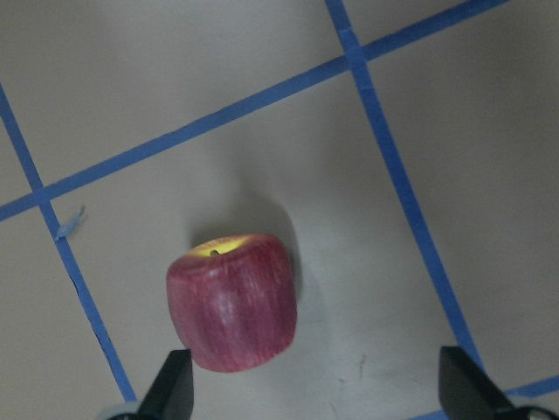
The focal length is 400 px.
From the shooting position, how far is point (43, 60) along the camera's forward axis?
0.904 feet

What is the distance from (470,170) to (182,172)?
7.29 inches

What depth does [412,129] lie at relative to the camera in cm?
25.2

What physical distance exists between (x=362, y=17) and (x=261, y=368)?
24.0 centimetres

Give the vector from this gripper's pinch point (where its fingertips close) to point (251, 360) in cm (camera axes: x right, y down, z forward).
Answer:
(-2.9, 2.3, 5.9)

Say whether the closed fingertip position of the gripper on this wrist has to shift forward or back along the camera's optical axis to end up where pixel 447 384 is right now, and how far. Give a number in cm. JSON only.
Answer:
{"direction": "back", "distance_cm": 2.2}

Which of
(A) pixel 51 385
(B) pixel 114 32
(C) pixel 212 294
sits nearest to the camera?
(C) pixel 212 294

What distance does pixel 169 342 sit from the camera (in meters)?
0.289

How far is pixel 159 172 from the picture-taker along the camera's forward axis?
0.275m

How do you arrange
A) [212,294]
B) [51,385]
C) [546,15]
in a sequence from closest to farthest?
[212,294] < [546,15] < [51,385]

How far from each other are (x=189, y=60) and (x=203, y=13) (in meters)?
0.031

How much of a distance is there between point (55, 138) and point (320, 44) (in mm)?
192

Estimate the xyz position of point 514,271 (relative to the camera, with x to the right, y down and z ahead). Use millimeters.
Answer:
(147, 38, 255)

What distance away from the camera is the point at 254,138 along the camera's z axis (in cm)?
26.4

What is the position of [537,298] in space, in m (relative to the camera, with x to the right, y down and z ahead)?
(0.162, 0.055, 0.256)

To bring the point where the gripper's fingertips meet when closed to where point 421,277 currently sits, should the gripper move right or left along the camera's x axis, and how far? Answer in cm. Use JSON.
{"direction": "right", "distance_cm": 7.8}

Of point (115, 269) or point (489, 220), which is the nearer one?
point (489, 220)

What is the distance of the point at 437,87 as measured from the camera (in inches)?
9.75

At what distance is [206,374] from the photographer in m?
0.289

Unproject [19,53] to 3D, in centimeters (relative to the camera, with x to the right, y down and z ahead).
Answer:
(-18.0, -10.8, 27.7)

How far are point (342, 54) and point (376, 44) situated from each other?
2.1 centimetres

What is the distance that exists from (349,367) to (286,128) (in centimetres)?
16.6

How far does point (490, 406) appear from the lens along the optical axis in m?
0.109

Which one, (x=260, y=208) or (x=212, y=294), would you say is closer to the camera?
(x=212, y=294)

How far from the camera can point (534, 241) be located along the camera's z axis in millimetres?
252

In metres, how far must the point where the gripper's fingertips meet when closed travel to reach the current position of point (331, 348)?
0.123
